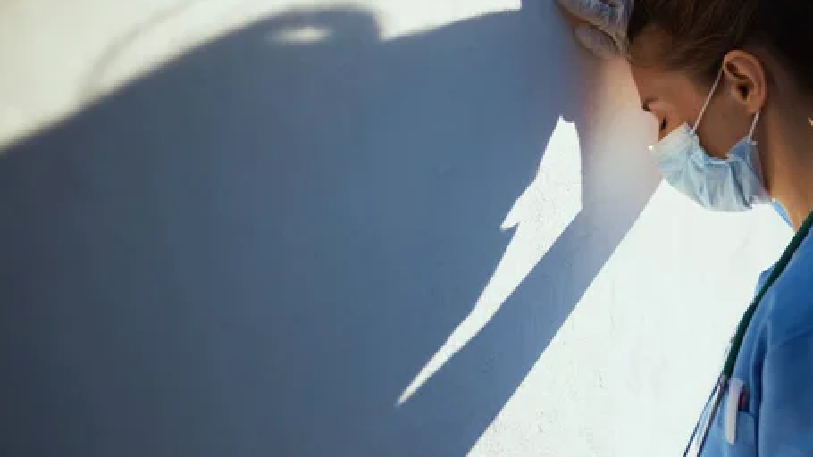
Query: Give me the depth of the white face mask. A rough figure will do. Tell me briefly.
Result: 1.5 meters or so.
